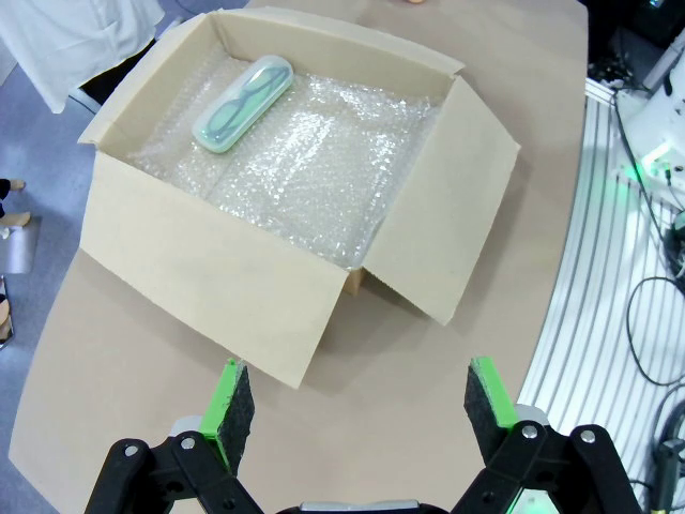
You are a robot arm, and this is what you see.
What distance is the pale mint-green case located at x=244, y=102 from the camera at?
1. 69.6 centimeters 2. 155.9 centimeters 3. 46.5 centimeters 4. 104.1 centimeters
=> 3
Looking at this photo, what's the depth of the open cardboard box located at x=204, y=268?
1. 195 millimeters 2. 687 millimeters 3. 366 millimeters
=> 3
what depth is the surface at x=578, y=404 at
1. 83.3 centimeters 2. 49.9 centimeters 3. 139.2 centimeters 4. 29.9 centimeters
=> 2
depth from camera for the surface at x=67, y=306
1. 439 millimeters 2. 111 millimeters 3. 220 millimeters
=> 1
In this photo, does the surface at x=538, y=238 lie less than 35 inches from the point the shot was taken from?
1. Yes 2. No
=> 1
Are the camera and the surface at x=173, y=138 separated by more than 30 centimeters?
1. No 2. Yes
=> 2
